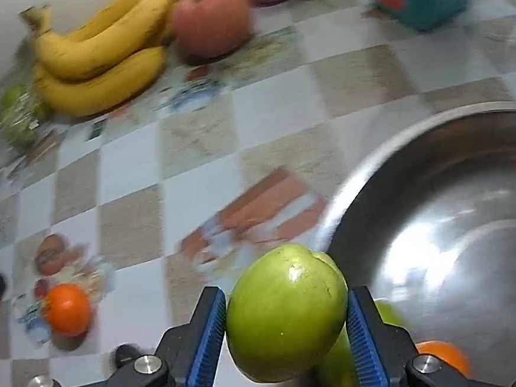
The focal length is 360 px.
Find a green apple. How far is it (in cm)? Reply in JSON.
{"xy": [288, 299], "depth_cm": 10.6}
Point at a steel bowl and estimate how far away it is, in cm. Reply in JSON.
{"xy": [512, 230], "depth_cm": 17.7}
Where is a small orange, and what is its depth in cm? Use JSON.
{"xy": [68, 313], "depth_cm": 21.5}
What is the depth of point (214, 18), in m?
0.268
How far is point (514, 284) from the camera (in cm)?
16.6
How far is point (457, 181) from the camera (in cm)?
19.4
